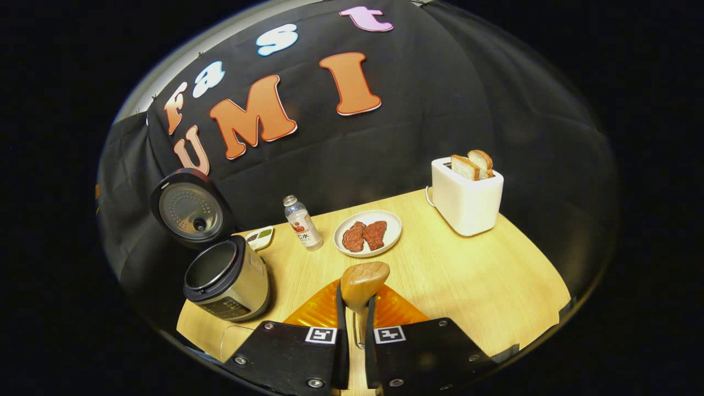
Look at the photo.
Work out how far the surface at (350, 106) is from the surface at (417, 251). [centimetres]
about 56.1 cm

What's the z-distance of the plate from the camera, in centimetres?
about 49.7 cm

white toaster visible? Return a boolean.
true

Need depth of the surface at (307, 237) from the camera. [centimetres]
about 49.0 cm

Locate the rice cooker with one point.
(228, 280)

How far into the scene is the bottle, counting from the camera, in centimetres?
about 47.0 cm

